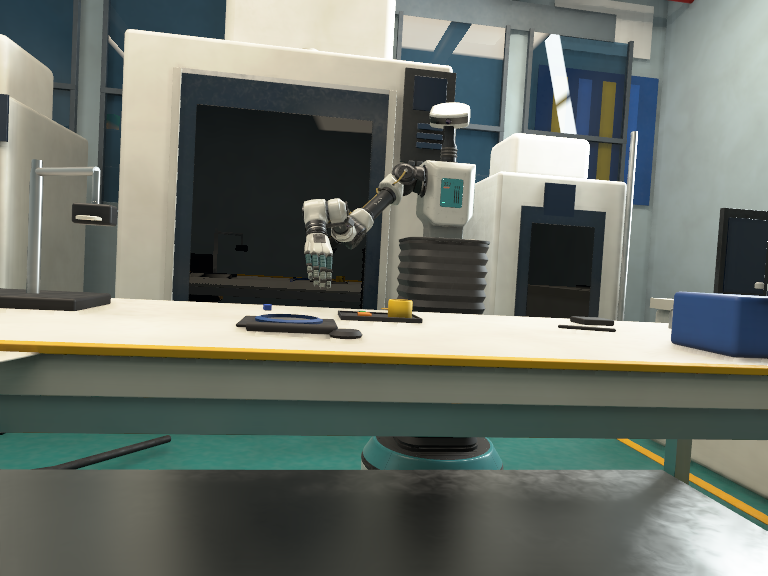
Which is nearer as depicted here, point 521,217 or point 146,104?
point 146,104

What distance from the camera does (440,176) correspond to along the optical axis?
2002 millimetres

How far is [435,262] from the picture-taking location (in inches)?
76.50

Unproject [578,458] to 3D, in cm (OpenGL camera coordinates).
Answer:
(100.5, -88.1, -272.6)

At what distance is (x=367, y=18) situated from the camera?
2.994 metres

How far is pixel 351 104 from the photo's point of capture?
278.6cm

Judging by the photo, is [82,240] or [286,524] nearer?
[286,524]

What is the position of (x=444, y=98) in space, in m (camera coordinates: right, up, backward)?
(0.326, 1.021, -2.844)

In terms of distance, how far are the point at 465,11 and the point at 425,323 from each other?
3.721 metres

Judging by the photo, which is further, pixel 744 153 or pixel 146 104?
pixel 744 153

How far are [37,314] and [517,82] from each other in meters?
4.166

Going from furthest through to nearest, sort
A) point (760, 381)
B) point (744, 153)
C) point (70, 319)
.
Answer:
point (744, 153), point (70, 319), point (760, 381)

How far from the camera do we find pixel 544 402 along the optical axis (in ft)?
2.787

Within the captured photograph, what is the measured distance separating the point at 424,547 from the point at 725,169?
12.532ft

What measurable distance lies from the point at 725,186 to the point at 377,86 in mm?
2749

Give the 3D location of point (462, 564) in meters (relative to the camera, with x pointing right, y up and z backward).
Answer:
(0.182, -0.642, -1.224)

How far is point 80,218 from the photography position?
4.001 feet

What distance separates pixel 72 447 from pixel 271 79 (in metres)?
2.048

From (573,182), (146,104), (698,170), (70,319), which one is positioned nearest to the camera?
(70,319)

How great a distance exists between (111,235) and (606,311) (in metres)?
3.589

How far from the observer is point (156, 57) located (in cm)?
265.1

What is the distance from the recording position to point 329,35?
9.737ft

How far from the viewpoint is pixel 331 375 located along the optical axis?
79.8 cm
